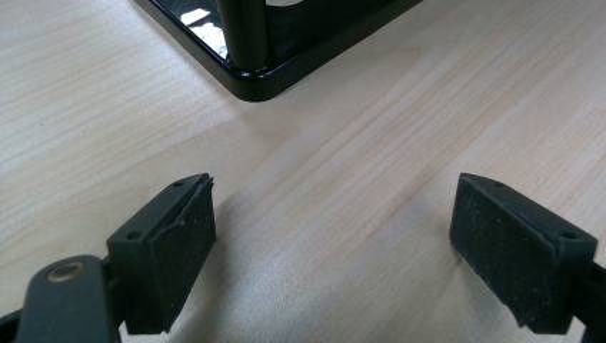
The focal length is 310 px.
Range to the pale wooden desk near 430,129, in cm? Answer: 12.5
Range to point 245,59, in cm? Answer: 11.8
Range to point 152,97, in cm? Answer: 13.1
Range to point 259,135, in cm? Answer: 12.3
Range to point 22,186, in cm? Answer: 11.1
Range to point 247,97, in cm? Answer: 12.9
